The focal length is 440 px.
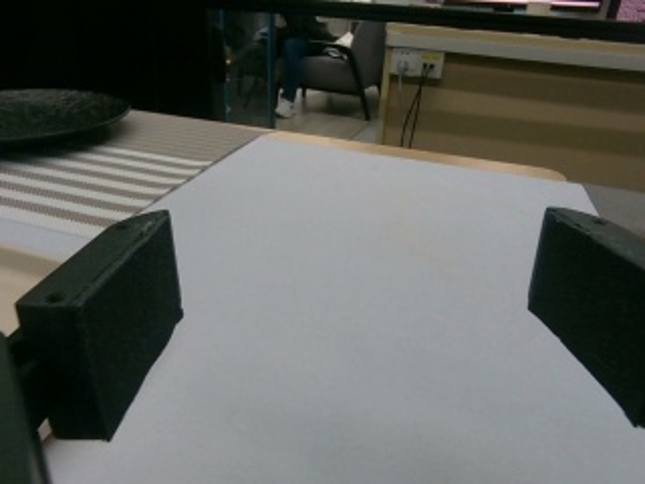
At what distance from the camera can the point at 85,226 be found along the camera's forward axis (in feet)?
0.932

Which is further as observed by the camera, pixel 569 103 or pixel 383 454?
pixel 569 103

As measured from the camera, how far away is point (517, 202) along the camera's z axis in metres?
0.351

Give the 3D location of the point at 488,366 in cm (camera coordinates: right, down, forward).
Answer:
(7.3, 5.5, 19.2)

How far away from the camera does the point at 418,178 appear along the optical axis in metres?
0.392

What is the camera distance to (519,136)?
4.720ft

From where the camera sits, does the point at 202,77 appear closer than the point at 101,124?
No

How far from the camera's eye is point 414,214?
325 mm

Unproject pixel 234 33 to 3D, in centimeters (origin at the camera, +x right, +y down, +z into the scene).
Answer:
(-37.9, -90.6, 189.5)

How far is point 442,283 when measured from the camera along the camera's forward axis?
0.811 feet

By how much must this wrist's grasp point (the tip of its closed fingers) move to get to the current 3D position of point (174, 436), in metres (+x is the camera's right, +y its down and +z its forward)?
(-0.062, 0.063, 0.044)

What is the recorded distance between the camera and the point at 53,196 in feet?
1.053

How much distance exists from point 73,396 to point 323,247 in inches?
8.37

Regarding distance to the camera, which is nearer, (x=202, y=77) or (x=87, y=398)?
(x=87, y=398)

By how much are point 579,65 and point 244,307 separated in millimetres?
1467

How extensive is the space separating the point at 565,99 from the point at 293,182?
1316 millimetres

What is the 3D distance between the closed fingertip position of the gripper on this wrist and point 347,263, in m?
0.150

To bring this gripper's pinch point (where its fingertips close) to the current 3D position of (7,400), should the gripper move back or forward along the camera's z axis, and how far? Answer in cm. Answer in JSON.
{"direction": "back", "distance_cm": 6.0}

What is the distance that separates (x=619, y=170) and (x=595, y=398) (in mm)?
1498

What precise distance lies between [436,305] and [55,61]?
1.232 meters

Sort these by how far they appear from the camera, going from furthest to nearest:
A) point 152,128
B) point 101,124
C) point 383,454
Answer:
point 152,128, point 101,124, point 383,454

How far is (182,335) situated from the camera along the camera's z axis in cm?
20.2

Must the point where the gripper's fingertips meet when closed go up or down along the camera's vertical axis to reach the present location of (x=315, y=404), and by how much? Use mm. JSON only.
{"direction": "down", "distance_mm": 57}

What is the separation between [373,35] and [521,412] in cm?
317.4

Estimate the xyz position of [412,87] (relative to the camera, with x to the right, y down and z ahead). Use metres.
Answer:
(0.306, -0.525, 1.488)

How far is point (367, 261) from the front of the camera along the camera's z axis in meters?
0.266

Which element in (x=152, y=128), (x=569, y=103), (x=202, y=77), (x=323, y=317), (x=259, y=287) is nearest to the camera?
(x=323, y=317)
